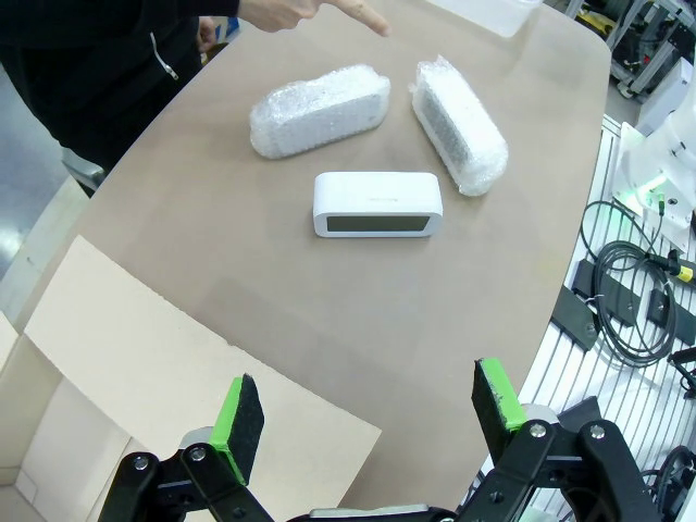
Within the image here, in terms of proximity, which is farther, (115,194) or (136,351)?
(115,194)

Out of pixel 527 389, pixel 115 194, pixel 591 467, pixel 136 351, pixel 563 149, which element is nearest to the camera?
pixel 591 467

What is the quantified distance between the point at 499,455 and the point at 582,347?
583 millimetres

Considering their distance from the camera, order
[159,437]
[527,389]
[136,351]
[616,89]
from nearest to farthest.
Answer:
[159,437]
[136,351]
[527,389]
[616,89]

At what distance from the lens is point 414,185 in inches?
15.70

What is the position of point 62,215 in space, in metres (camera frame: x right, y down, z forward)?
(-1.242, -0.213, 1.395)

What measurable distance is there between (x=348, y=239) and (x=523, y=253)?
0.719 feet

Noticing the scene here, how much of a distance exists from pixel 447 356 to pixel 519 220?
0.200 m

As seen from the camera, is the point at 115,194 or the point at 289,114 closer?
the point at 289,114

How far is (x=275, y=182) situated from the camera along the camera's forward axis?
47.4cm

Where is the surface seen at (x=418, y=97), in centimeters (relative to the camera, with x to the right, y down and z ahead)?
(9.3, -21.7, 47.4)

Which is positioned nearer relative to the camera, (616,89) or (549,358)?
(549,358)

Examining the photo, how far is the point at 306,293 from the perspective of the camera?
0.434m

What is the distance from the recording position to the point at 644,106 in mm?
1645

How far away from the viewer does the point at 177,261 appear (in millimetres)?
439

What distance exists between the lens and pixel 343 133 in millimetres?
480

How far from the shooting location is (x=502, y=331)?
42.8 cm

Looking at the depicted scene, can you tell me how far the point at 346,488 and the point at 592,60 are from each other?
2.647ft

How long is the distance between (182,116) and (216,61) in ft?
0.386

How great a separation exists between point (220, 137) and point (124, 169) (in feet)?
0.474

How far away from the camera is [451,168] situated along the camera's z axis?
0.459 metres

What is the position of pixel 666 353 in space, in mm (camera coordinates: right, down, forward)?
(576, 161, 527)

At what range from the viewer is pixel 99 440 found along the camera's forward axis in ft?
1.193
